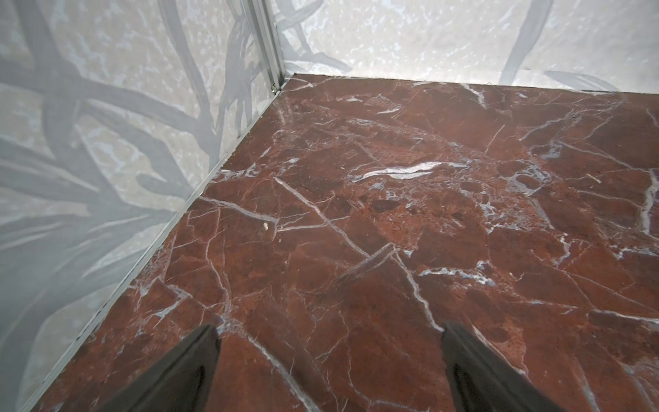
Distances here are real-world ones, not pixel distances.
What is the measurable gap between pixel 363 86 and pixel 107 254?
39.3cm

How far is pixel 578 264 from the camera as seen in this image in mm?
180

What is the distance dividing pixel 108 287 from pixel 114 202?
0.090 metres

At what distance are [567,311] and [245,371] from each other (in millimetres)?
232

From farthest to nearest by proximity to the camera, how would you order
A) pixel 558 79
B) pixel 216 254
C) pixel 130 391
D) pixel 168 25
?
1. pixel 558 79
2. pixel 168 25
3. pixel 216 254
4. pixel 130 391

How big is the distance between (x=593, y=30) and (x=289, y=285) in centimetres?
46.0

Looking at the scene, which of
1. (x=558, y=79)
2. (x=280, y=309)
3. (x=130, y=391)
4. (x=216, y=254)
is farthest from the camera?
(x=558, y=79)

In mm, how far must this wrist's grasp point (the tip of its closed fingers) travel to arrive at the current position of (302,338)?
90

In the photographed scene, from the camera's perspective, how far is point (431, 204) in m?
0.227

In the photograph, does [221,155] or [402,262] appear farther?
[221,155]

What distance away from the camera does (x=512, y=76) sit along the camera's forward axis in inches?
13.62

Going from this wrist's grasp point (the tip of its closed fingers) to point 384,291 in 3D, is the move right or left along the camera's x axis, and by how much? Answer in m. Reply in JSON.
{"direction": "right", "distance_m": 0.045}

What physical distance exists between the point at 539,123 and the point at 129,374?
1.522 ft

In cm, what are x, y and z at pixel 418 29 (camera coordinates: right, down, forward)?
(13.5, -24.3, 34.2)

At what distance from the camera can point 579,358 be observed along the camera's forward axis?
0.148 metres

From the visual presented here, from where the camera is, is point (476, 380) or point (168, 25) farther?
point (168, 25)

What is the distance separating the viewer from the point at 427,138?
28.2cm

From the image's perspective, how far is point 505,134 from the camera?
0.271 metres

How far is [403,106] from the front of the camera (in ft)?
1.066

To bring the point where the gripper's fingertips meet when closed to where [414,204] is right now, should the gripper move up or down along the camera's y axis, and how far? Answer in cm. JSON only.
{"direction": "up", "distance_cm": 5.1}

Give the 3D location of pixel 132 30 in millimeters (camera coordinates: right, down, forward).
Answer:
(-203, -169, 239)

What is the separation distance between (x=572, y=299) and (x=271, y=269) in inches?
9.13

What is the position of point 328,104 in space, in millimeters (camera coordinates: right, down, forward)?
(1, -140, 348)

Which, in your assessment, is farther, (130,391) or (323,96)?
(323,96)

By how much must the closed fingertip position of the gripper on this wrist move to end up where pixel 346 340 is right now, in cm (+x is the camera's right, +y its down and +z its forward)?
(1.4, 4.2, 7.3)

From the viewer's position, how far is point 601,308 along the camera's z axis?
0.162 m

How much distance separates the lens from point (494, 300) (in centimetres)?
17.2
